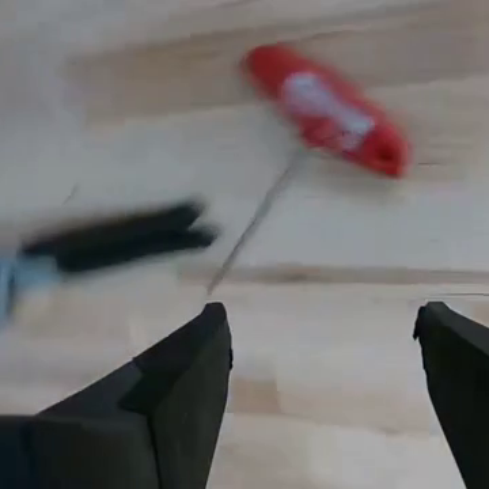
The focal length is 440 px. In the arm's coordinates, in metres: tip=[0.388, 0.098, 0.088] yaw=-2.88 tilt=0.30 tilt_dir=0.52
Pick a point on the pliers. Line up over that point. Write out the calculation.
Pliers: pixel (74, 251)
Going straight down, the gripper lands at: (373, 200)
Error right in the picture ≈ -0.155 m
Error up in the picture ≈ -0.041 m
Picture right, in the arm's axes = (cos(yaw), sin(yaw)) = (cos(-2.88), sin(-2.88)) = (-0.966, -0.259)
Picture up, in the arm's axes = (-sin(yaw), cos(yaw)) = (0.259, -0.966)
Move = error right × picture right + error up × picture up = -0.155 × (-0.966, -0.259) + (-0.041) × (0.259, -0.966) = (0.139, 0.080) m
New position = tip + move = (0.388, 0.098) + (0.139, 0.080) = (0.527, 0.178) m
Length of the move = √(0.139² + 0.080²) = 0.160 m
Already lined up (within 0.02 m)? 0.160 ≥ 0.02, so no
